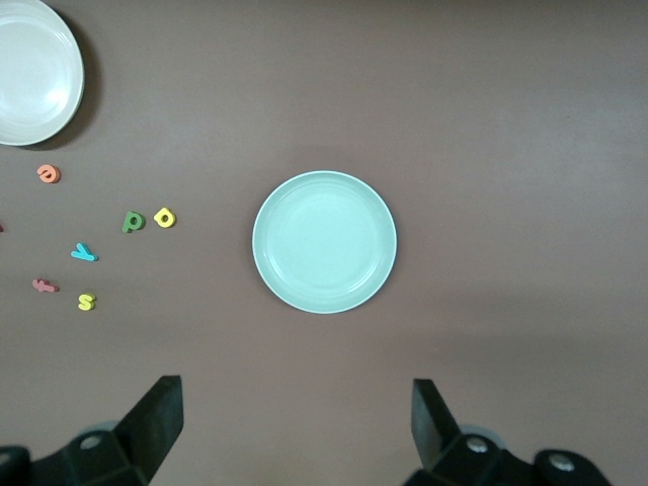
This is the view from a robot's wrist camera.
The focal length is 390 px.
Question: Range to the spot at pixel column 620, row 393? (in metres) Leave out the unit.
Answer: 0.577

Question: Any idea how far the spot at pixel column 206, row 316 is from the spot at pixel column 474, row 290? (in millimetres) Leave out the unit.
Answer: 397

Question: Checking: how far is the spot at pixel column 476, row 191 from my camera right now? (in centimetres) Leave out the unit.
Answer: 54.9

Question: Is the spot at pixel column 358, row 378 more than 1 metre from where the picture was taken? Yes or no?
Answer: no

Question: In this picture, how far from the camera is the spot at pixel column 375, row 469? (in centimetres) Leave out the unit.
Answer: 60.6

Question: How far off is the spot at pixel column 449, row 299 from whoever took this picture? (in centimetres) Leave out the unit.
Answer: 57.0

